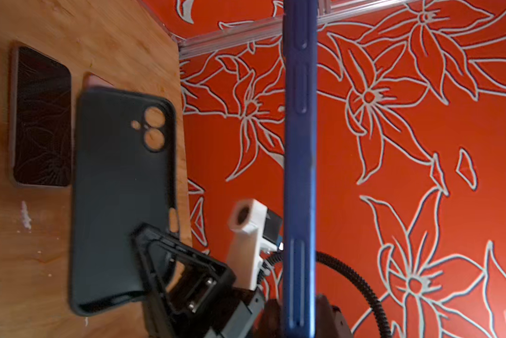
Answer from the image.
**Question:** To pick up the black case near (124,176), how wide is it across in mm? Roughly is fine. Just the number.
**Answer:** 75

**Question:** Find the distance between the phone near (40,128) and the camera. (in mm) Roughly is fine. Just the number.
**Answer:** 351

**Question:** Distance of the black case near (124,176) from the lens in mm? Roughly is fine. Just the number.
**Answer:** 237

